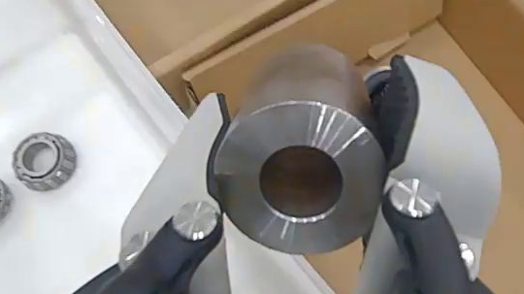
Width across the dark bearing at (x=45, y=160), please. Measure in cm. No need to be exact.

4 cm.

